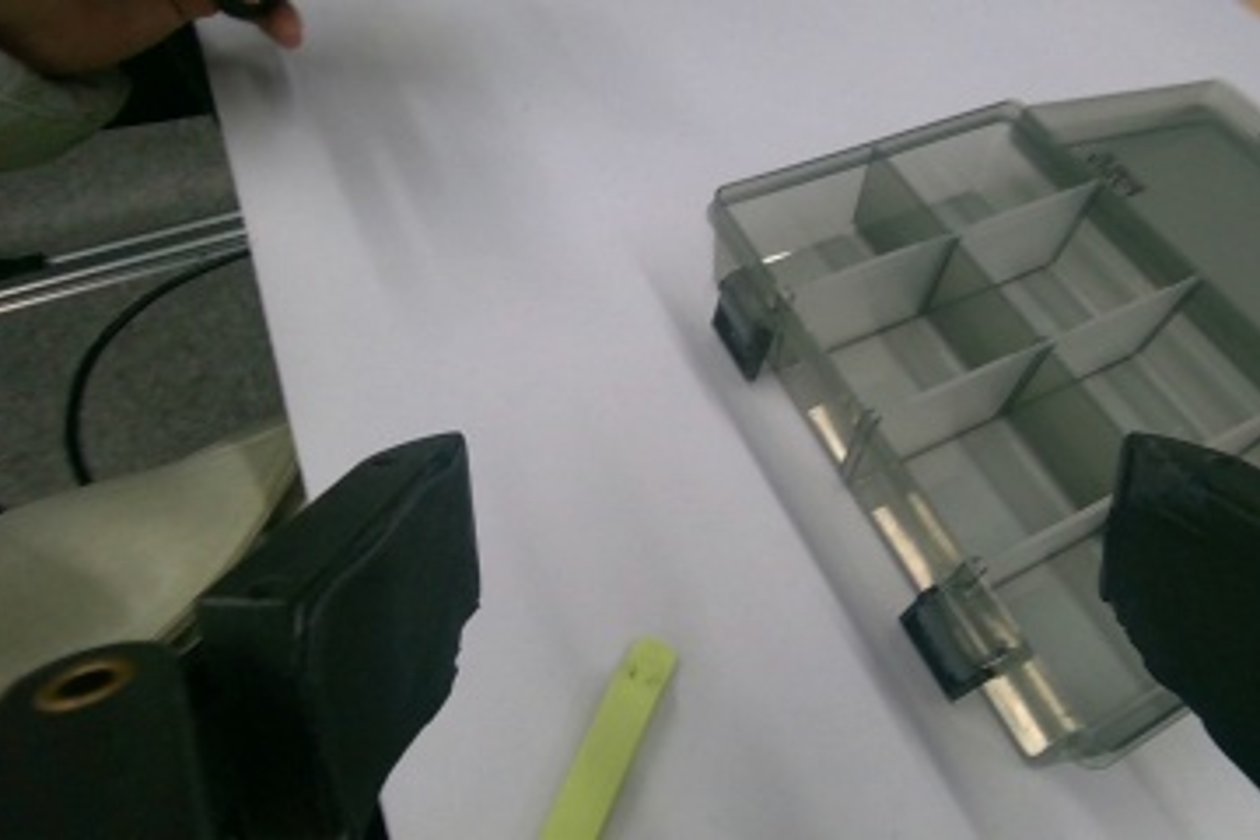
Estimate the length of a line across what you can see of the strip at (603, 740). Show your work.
Physical size ≈ 1.4 cm
Endpoints: (585, 732), (635, 755)
Apparent size = sqrt((635 - 585)^2 + (755 - 732)^2) = 55 px
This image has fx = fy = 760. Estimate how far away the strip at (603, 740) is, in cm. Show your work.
Distance = focal length * physical size / apparent size = 760 * 1.4 / 55 = 19.3 cm
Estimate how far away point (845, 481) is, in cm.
24.0
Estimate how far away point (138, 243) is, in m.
1.035
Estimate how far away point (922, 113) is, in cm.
34.6
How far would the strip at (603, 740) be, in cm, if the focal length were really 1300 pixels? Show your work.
Distance = focal length * physical size / apparent size = 1300 * 1.4 / 55 = 33.1 cm
